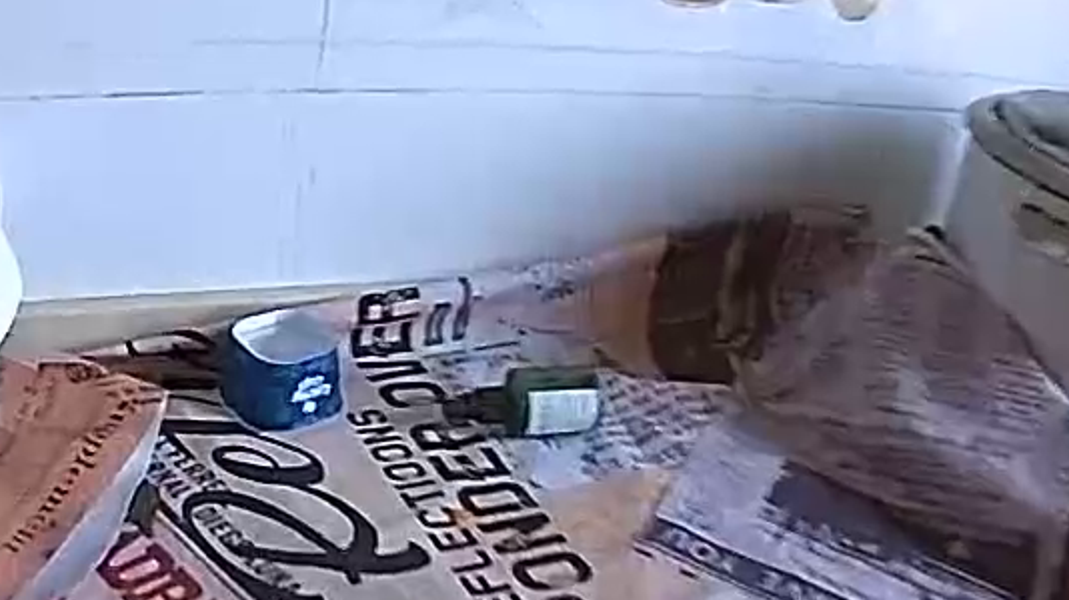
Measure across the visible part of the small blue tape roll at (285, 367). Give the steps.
True size ≈ 6.8 cm
Edge pixels: (219, 371), (343, 367)
Size in pixels = √((343 - 219)² + (371 - 367)²) = 124 px
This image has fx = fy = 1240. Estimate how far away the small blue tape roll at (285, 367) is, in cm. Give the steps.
Depth = focal length × true size / size in pixels = 1240 × 6.8 / 124 = 68.0 cm
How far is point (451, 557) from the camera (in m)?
0.583
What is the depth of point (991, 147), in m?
0.662
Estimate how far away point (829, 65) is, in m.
0.775
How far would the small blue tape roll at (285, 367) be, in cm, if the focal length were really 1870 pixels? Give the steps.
Depth = focal length × true size / size in pixels = 1870 × 6.8 / 124 = 102.5 cm
